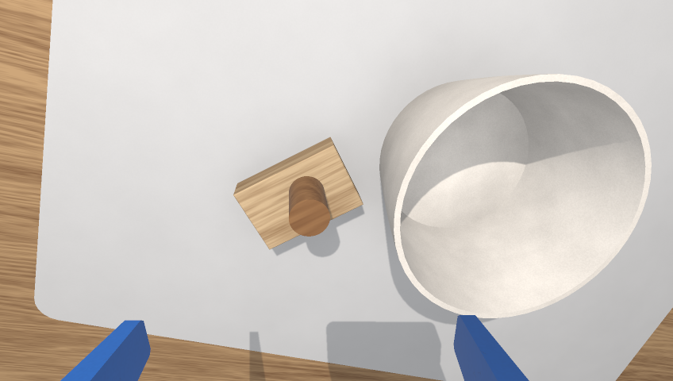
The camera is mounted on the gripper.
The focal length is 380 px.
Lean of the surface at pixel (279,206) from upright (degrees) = 90
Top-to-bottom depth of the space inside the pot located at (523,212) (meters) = 0.08
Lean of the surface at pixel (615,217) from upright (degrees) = 5
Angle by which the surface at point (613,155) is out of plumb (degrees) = 7
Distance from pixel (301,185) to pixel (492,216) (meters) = 0.14
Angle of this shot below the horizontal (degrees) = 66
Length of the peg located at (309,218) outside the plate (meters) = 0.03
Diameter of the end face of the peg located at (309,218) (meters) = 0.02
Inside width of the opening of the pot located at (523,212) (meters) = 0.12
